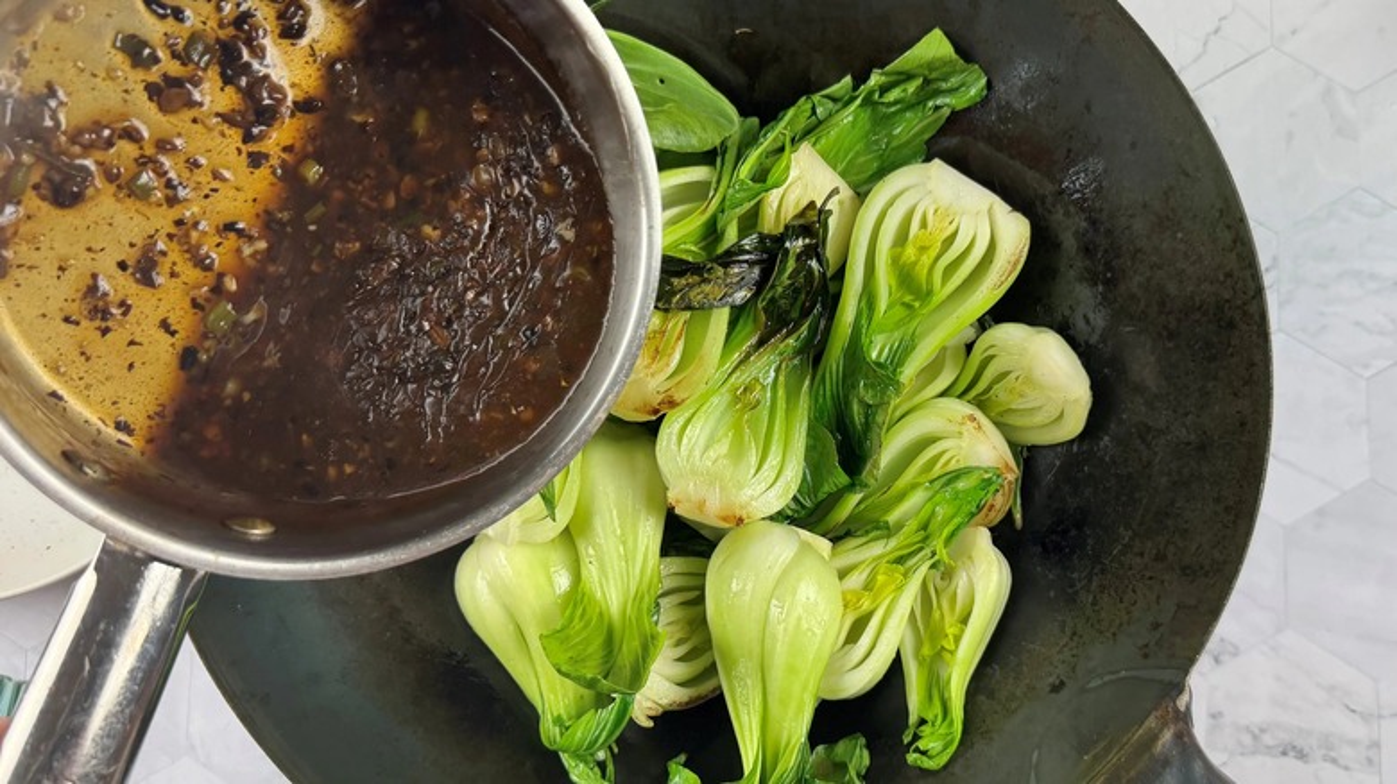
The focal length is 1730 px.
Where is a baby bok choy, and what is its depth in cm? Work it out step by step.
Position in the image: (910, 298)
Endpoints: (839, 462), (968, 179)
Size in the image = sqrt((968 - 839)^2 + (462 - 179)^2) = 311 px
Physical size: about 9.5 cm
Distance from the camera = focal length * physical size / size in the image = 1730 * 9.5 / 311 = 52.8 cm
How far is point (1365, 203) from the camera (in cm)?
64.6
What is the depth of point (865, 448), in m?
0.53
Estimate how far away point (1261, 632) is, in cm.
64.5
